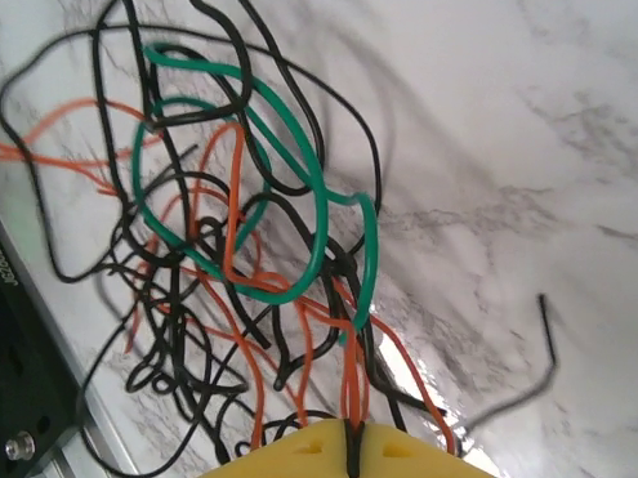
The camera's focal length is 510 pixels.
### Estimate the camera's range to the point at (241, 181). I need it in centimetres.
Its depth is about 18.9 cm.

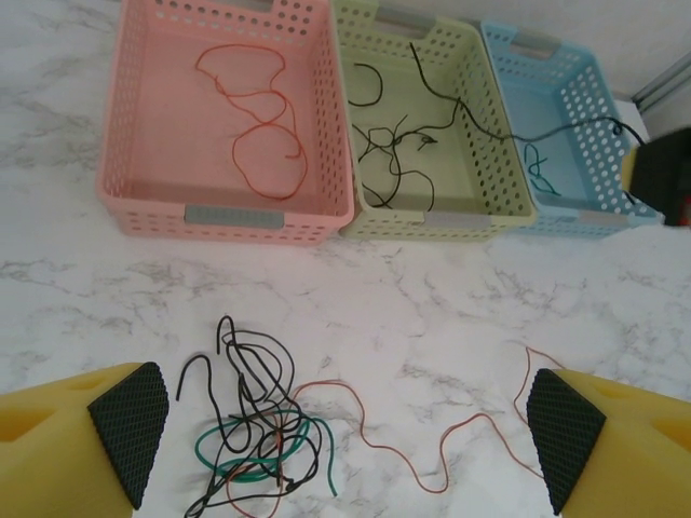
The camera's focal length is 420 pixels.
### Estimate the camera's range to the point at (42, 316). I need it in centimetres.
Its depth is about 34.5 cm.

